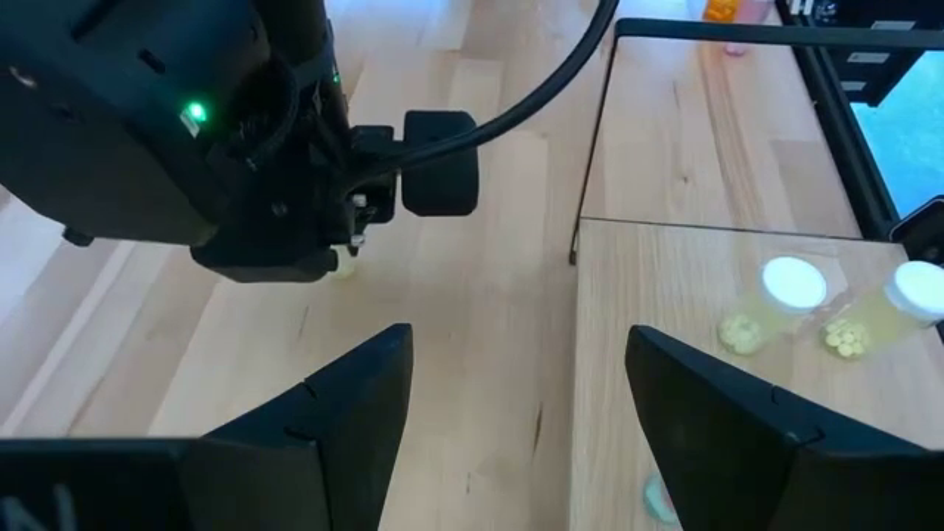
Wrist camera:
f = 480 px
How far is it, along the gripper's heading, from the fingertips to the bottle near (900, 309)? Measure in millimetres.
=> 96 mm
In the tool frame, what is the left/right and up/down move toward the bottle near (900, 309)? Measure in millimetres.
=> right 179 mm; down 33 mm
